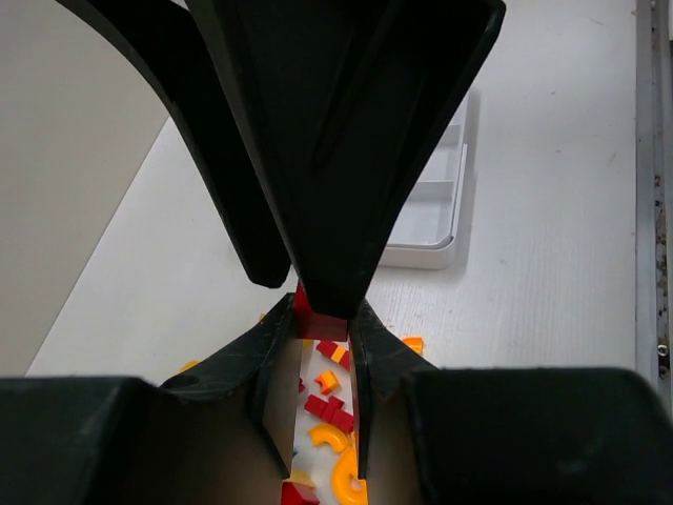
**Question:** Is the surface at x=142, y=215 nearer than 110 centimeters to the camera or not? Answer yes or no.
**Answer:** Yes

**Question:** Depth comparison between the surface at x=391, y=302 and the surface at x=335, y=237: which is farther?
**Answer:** The surface at x=391, y=302

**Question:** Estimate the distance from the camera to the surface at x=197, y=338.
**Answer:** 49.2 centimeters

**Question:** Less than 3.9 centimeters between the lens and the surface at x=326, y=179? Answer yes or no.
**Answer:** No

